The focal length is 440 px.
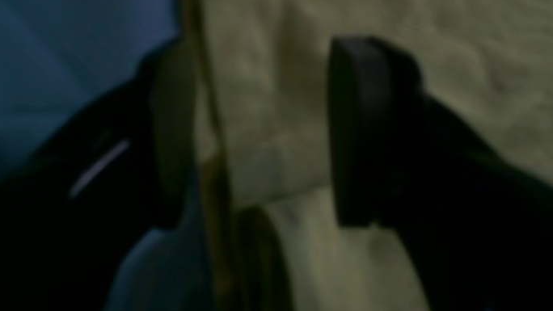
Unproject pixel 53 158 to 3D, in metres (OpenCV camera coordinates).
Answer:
(-0.036, 0.000, 0.071)

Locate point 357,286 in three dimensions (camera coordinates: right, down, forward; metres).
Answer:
(0.027, 0.043, 0.152)

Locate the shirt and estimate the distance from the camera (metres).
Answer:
[268,75], 0.154 metres

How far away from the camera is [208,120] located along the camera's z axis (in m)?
0.151

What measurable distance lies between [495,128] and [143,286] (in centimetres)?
14.1

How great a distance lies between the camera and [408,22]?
0.537ft

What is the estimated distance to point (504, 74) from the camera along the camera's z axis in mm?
172

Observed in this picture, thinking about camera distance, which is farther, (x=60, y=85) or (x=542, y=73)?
(x=542, y=73)

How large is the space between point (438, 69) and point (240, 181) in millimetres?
87

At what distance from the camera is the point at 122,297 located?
0.147 m

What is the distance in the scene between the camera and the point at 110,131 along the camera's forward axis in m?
0.078

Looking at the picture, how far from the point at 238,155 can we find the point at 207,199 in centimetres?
1.8

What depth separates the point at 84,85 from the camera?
0.143 metres

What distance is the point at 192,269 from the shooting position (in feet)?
0.495

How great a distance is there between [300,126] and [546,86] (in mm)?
104

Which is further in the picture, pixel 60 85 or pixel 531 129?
pixel 531 129

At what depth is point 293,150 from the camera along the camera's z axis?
157 mm
